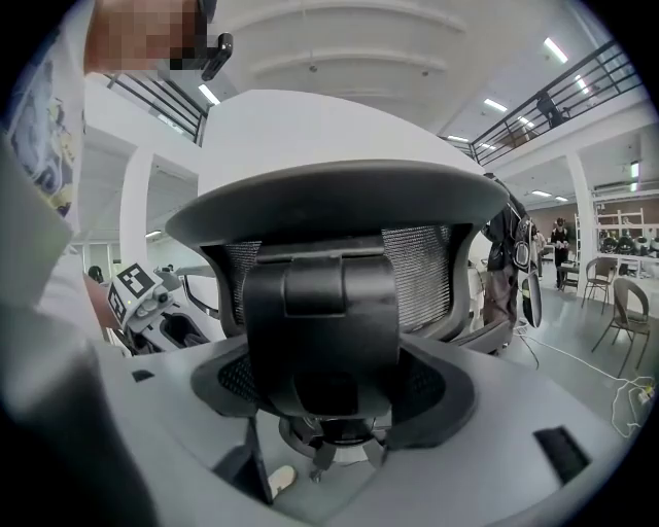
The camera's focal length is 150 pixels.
Estimate how far from the lens the surface at (376, 143) is. Use m. Answer in JSON.
Answer:
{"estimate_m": 1.47}
The surface at (296, 141) is less than 1 m from camera, true? Answer in JSON.
Answer:
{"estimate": false}
I need to know if the surface at (315, 113) is closer than 3 m to the camera. Answer in JSON.
Answer:
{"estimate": true}
what depth is the surface at (345, 118) at
Use m. Answer in JSON.
Answer:
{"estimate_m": 1.46}
I need to know if the surface at (310, 147) is closer than 1 m to the camera. Answer in JSON.
Answer:
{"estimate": false}
Based on this photo, what's the distance between the surface at (376, 143) and the surface at (395, 141) (m)? Answer in JSON.
Answer:
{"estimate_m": 0.25}
